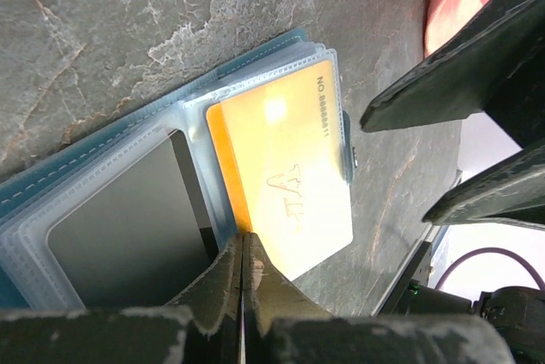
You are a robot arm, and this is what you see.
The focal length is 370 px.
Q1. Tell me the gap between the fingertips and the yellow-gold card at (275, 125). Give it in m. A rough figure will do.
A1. 0.05

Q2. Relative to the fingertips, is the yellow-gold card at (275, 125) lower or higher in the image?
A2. higher

